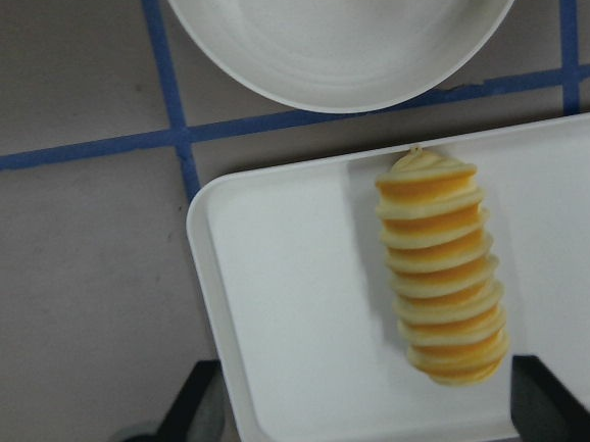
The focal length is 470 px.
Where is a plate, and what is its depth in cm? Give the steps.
Location: (323, 36)
Edges: (188, 32), (492, 32)
Size in pixels = 492 − 188 = 304 px
Real size ≈ 15.9 cm
Depth = focal length × real size / size in pixels = 470 × 15.9 / 304 = 24.6 cm
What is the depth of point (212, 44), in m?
0.258
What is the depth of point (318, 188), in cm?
30.0
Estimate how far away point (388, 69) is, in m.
0.272
